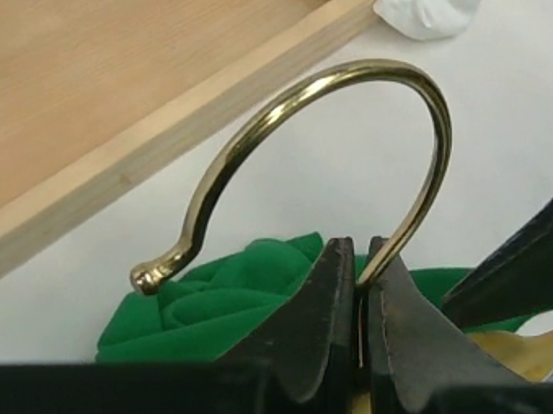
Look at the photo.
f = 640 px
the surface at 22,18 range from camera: 49 cm.
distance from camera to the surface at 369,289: 11 cm.
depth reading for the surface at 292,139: 49 cm.
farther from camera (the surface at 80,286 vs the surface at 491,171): The surface at 491,171.
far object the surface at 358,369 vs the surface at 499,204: The surface at 499,204.
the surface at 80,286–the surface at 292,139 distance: 18 cm.
